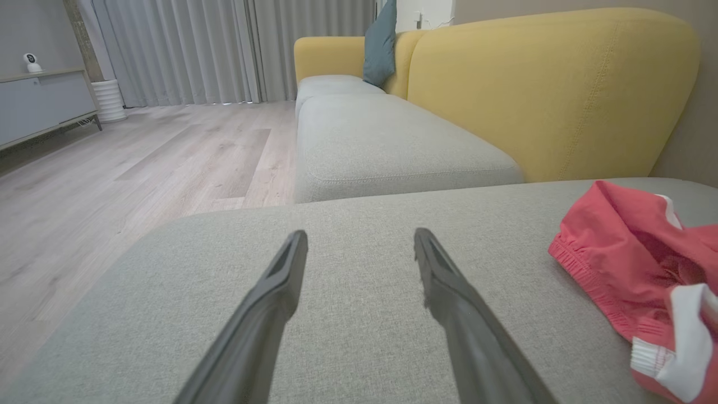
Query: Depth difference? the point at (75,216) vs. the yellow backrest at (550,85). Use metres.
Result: 0.457 m
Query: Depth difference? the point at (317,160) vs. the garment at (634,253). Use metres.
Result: 0.465 m
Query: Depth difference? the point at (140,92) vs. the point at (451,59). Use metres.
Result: 2.062 m
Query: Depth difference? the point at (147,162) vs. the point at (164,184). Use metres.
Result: 0.271 m
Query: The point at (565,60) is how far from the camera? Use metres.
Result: 0.595 m
